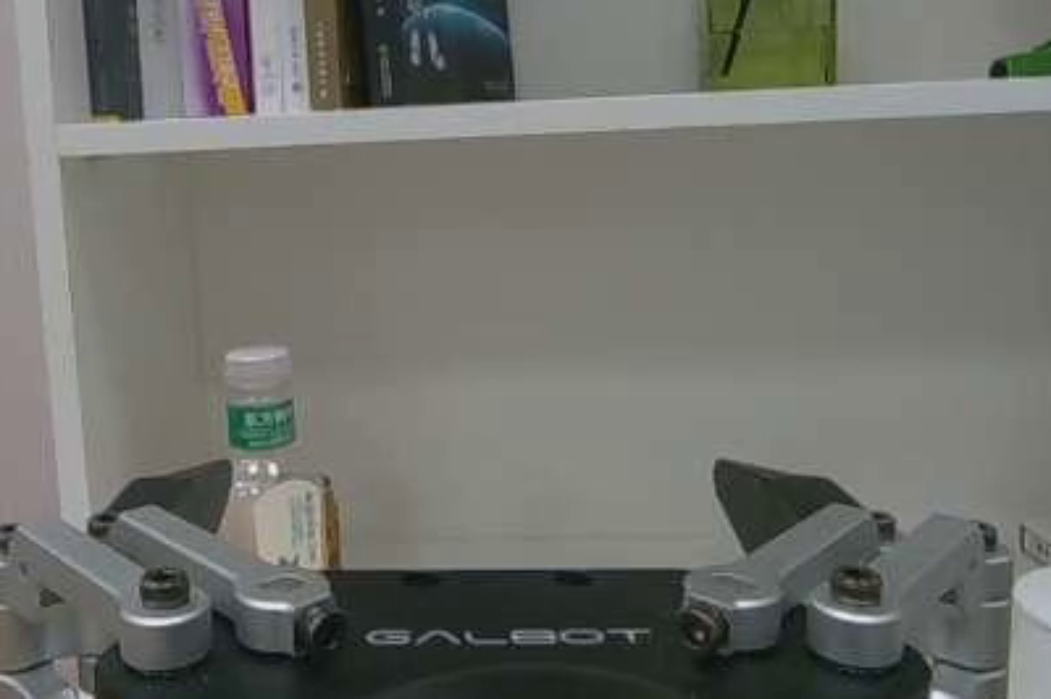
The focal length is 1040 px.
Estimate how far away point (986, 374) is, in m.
0.797
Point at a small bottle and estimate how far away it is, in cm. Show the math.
Location: (781, 45)
Edge pixels: (705, 9), (834, 9)
Size in pixels = 834 - 705 = 129 px
Real size: about 9.1 cm
Depth = focal length * real size / size in pixels = 1040 * 9.1 / 129 = 73.4 cm
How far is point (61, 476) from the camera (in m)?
0.555
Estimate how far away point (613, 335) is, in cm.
81.7
